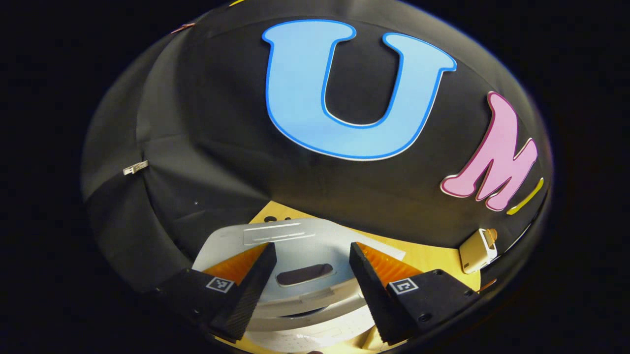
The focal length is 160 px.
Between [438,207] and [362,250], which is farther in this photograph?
[438,207]

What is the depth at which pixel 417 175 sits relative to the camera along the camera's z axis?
278 mm

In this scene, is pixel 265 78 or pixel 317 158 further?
pixel 317 158

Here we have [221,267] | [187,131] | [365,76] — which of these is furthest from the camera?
[187,131]

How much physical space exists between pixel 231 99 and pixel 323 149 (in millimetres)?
244

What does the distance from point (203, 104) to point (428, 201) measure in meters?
0.64

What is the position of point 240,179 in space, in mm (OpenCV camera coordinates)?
(-245, -5, 485)

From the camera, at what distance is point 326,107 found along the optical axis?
0.24 metres

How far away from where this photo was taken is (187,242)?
19.85 inches

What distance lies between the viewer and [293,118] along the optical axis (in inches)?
10.64

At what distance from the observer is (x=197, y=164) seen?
0.43 m

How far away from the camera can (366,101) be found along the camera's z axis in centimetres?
21.5

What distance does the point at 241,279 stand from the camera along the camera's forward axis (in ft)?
0.26

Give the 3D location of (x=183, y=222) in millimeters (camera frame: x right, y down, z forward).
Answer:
(-563, 205, 482)

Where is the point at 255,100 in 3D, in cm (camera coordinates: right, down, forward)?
(-11.9, -18.3, 26.1)

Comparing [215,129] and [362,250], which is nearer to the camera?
[362,250]

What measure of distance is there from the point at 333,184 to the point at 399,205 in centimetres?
18.4

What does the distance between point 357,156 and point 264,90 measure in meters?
0.23

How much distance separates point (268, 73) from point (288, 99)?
0.239ft

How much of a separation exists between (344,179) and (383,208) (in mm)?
148

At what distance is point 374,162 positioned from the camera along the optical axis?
0.29m

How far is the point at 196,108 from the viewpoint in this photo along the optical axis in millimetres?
302

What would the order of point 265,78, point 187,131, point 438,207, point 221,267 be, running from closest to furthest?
point 221,267 → point 265,78 → point 438,207 → point 187,131
